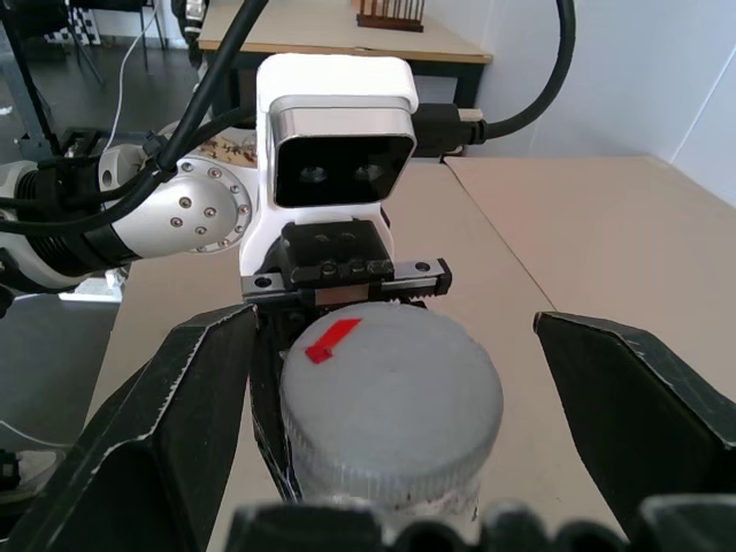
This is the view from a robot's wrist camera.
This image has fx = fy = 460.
Q1. need distance the surface at (574, 426) to the grey ribbed lid near (391, 397)
Tell me briefly.
A1. Roughly 1.4 in in a straight line.

Q2. Okay, the surface at (342, 336) versus the surface at (435, 451): which one's closer to the camera? Answer in a sentence.
A2. Pretty sure it's the surface at (435, 451).

Q3. How far away does the surface at (319, 285) sit from the point where this was shot? Answer in a sentence.
A3. The depth is 5.6 in.

Q4. nearer the camera? the grey ribbed lid near (391, 397) or the surface at (691, 495)
Answer in a sentence.
A4. It looks like the surface at (691, 495) is nearer.

